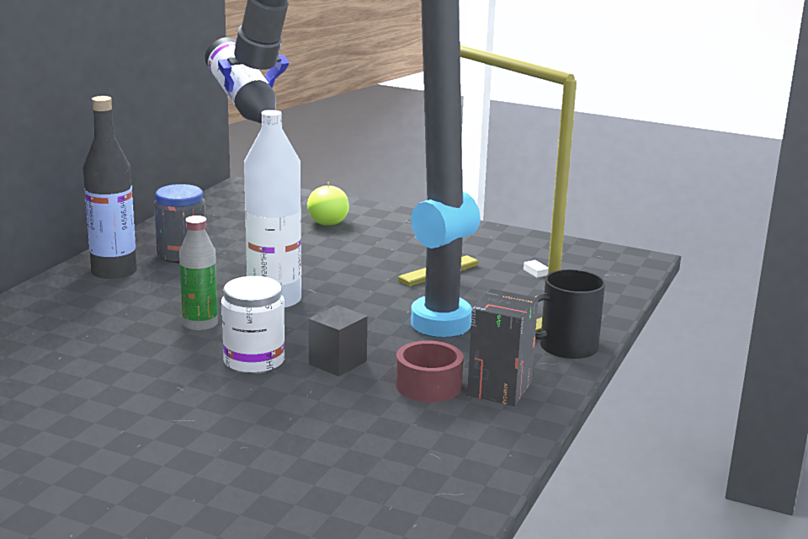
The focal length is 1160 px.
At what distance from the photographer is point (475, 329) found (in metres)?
1.576

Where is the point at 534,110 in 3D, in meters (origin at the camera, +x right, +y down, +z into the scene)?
(0.710, -0.861, 6.303)

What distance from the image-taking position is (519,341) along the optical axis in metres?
1.555

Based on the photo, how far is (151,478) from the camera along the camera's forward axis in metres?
1.404

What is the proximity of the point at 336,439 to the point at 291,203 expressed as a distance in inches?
18.04

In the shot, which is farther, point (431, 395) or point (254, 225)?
point (254, 225)

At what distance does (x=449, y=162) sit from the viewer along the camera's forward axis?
170.1 centimetres

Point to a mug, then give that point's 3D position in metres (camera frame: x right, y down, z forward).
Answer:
[571,313], at (0.247, 0.065, 1.706)

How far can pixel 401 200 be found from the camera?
4.882m

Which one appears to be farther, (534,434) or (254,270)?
(254,270)

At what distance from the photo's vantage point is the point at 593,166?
17.713 ft

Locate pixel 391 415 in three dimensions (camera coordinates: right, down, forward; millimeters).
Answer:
(-16, 196, 1561)

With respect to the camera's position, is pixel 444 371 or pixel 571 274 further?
pixel 571 274

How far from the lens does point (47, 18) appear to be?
189.4 centimetres

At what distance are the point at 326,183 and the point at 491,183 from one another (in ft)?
2.384

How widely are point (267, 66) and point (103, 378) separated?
0.618 metres

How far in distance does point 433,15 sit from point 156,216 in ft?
2.154

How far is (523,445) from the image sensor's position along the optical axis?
1499mm
